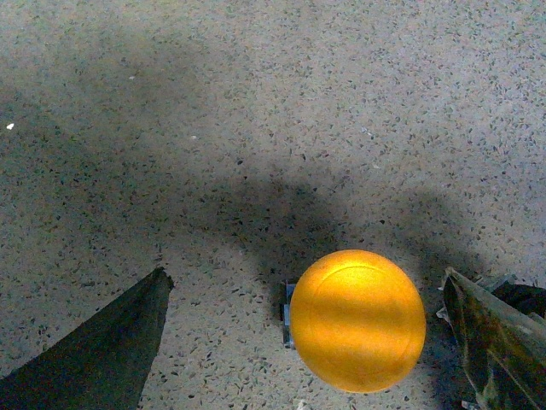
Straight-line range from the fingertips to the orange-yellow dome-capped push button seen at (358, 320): 2.2 cm.
